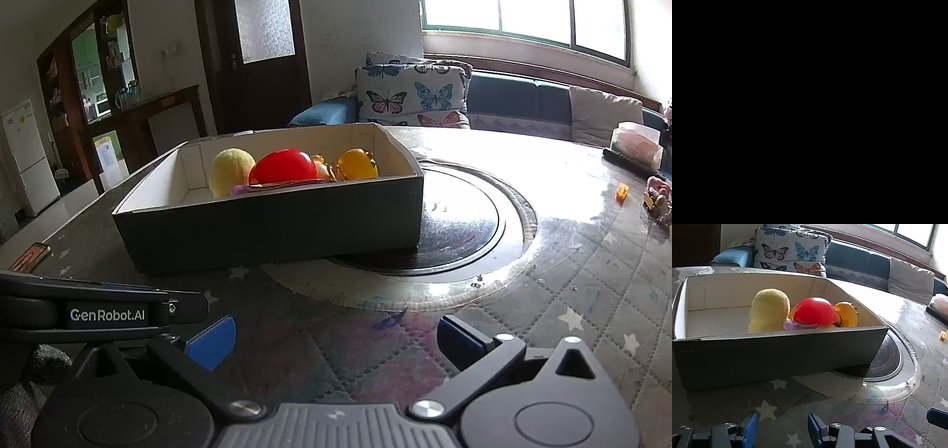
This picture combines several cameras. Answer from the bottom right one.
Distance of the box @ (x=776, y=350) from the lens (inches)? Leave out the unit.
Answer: 8.1
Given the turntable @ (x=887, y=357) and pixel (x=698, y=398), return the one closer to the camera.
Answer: pixel (x=698, y=398)
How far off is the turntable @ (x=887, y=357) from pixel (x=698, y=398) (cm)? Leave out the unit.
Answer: 31.2
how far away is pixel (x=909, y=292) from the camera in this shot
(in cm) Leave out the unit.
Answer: 194.9
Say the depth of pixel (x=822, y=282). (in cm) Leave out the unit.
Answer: 41.1
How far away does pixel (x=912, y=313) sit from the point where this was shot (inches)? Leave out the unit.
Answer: 23.8
